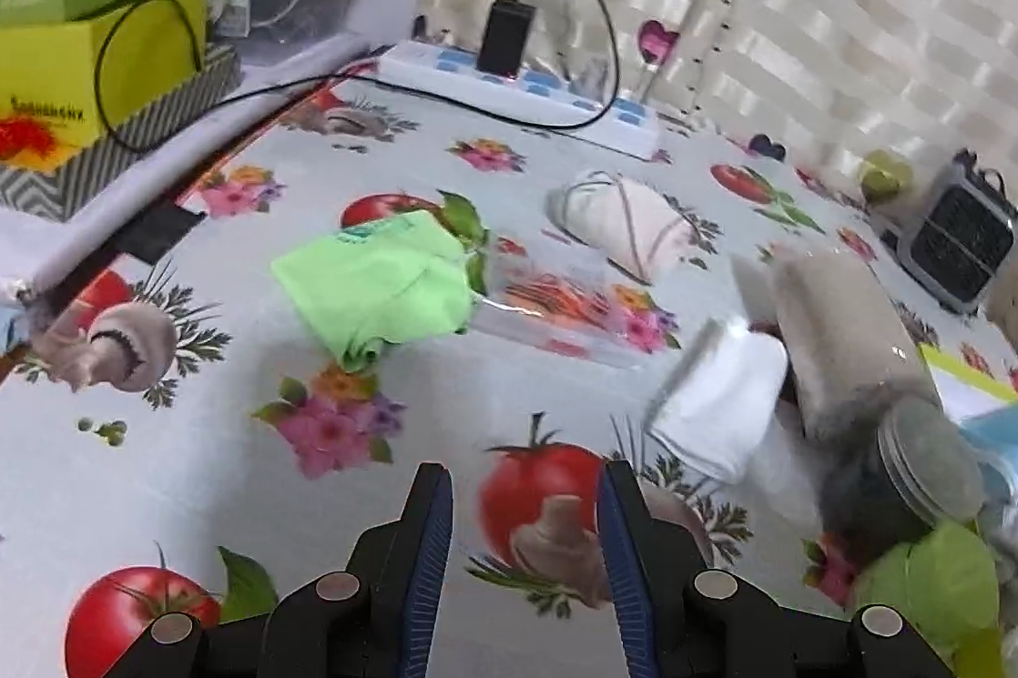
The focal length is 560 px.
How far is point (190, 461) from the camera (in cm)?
18.4
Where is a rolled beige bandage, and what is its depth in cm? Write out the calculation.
Pixel: (626, 217)
Opposite edges: (600, 253), (645, 184)
Span in the image = √((645 − 600)² + (253 − 184)²) = 82 px
True span ≈ 4.8 cm
Depth = focal length × true span / span in the image = 560 × 4.8 / 82 = 32.8 cm
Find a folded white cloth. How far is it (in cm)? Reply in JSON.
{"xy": [720, 399], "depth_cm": 25.3}
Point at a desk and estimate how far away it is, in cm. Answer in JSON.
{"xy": [375, 434], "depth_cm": 21.6}
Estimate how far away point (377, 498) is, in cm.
19.7
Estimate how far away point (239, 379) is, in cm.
21.6
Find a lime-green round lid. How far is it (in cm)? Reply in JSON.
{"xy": [930, 580], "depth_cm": 15.8}
